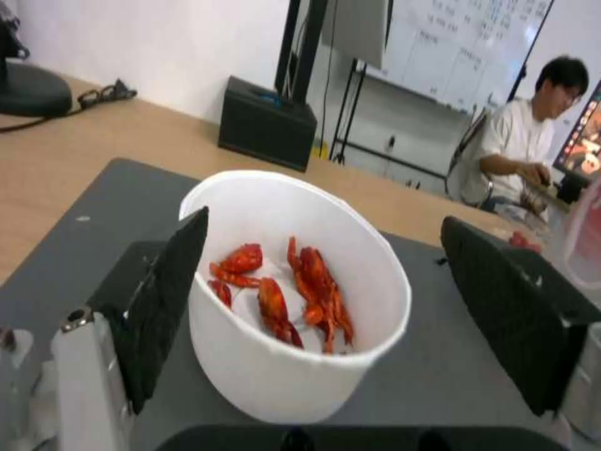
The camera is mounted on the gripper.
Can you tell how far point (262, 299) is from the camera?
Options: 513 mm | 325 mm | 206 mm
325 mm
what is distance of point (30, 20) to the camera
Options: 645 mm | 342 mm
645 mm
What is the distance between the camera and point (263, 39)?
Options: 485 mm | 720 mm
720 mm
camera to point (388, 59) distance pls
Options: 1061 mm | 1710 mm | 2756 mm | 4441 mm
2756 mm
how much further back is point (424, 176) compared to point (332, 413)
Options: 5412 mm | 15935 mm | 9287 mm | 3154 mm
3154 mm
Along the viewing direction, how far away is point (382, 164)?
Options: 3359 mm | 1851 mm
3359 mm
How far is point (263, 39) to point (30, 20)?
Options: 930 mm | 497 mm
497 mm
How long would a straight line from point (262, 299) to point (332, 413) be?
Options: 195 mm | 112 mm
112 mm
